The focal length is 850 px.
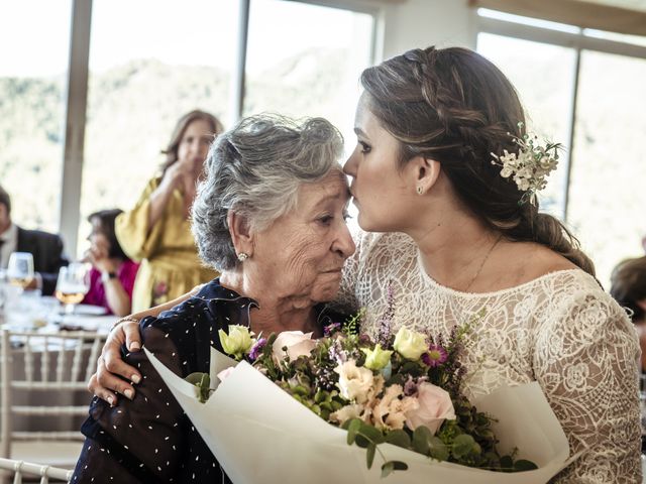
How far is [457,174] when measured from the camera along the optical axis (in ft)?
5.65

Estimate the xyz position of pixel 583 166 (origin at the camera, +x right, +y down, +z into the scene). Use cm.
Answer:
(250, -72, 810)

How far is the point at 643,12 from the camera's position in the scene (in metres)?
7.77

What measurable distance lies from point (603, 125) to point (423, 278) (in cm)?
691

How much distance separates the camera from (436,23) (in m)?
7.12

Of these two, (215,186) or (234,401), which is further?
(215,186)

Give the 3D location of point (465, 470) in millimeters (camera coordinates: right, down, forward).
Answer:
(193, 309, 1142)

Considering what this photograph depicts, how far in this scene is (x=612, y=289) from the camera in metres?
3.65

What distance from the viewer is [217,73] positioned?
21.8 ft

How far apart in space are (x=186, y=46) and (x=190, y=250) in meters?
2.64

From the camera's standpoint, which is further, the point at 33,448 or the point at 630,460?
the point at 33,448

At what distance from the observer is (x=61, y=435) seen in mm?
3410

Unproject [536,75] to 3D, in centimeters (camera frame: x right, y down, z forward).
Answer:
(198, -155, 785)

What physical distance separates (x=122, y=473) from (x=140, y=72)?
5.27 meters

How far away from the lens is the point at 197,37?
658 centimetres

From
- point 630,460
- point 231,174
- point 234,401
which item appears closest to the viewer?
point 234,401

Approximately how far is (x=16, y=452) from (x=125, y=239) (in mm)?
1303

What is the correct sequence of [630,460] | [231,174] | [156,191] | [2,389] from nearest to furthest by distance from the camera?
1. [630,460]
2. [231,174]
3. [2,389]
4. [156,191]

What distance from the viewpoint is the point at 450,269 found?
1787 mm

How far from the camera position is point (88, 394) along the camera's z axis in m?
3.71

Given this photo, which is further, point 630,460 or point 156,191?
point 156,191

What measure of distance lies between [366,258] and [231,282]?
339mm

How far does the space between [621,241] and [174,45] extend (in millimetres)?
4686
